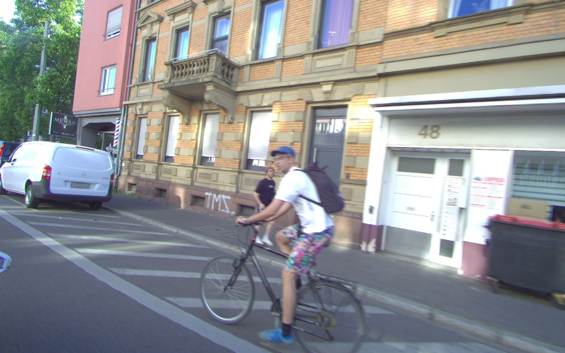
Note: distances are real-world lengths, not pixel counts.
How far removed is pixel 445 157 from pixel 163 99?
31.4 feet

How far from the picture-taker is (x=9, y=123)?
28.1m

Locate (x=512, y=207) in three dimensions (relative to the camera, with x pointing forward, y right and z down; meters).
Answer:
(5.69, 4.48, 0.44)

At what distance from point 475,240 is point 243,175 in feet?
22.5

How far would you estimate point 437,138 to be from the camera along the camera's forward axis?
6487 millimetres

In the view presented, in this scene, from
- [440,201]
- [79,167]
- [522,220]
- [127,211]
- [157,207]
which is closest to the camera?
[522,220]

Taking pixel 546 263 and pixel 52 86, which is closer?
pixel 546 263

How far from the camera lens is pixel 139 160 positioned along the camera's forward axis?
14236 mm

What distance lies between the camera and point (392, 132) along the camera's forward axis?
7.06m

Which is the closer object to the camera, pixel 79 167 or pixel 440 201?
pixel 440 201

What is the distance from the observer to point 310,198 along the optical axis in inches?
101

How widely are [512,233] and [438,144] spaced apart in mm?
2292

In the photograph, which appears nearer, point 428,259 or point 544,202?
point 544,202

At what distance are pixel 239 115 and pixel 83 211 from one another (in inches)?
229

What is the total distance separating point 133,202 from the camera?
12.2 metres

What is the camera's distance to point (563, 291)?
4.66 meters

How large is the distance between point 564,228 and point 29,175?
40.1 ft

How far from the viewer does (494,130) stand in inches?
233

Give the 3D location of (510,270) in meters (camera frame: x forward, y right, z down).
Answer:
(5.01, 3.91, 1.43)

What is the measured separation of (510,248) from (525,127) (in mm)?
2354

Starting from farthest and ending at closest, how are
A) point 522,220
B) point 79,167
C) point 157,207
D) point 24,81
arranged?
point 24,81, point 157,207, point 79,167, point 522,220

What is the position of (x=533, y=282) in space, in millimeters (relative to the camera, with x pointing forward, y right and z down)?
(4818, 4151, 1568)

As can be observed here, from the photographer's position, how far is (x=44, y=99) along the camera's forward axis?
822 inches
